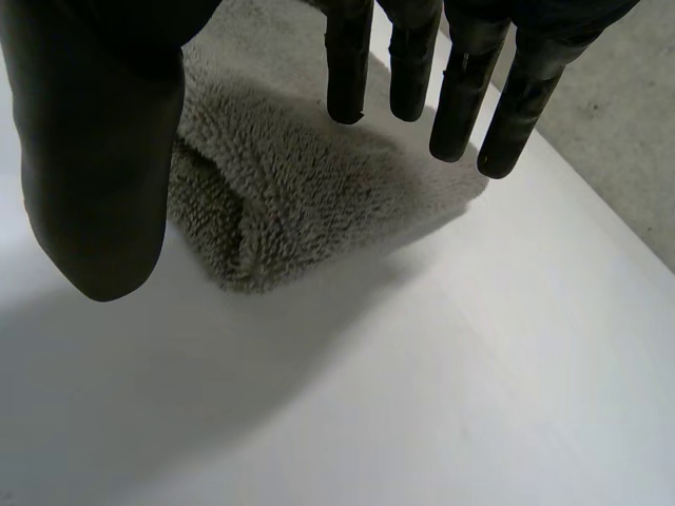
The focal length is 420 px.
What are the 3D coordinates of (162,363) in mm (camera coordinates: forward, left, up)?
(122, 50, -33)

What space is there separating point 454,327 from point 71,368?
15.9cm

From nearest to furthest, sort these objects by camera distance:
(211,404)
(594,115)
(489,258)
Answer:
(211,404) < (489,258) < (594,115)

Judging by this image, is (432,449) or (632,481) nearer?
(432,449)

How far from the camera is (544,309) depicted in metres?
0.274

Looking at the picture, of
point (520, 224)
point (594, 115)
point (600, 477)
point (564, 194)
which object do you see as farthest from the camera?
point (594, 115)

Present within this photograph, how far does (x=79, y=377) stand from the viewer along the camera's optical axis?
0.356ft

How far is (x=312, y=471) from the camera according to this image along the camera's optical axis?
127 millimetres

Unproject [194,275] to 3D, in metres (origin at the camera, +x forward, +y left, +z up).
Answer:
(0.141, 0.047, -0.009)

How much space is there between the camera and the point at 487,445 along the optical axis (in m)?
0.170

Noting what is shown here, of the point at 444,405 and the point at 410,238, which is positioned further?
the point at 410,238

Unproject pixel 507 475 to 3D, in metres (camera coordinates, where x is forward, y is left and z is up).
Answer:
(0.167, -0.071, -0.092)

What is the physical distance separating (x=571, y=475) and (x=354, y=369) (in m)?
0.123

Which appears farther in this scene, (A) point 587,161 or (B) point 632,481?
(A) point 587,161

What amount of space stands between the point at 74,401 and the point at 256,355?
0.170 feet

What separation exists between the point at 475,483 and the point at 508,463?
0.025 m

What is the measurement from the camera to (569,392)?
22.8 cm

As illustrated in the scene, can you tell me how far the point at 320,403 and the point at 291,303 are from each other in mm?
38

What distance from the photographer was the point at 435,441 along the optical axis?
0.512 feet

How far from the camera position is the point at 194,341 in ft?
0.422

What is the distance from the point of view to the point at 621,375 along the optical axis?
0.919 ft

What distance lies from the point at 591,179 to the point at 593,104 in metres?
0.110

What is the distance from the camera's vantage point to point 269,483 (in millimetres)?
119
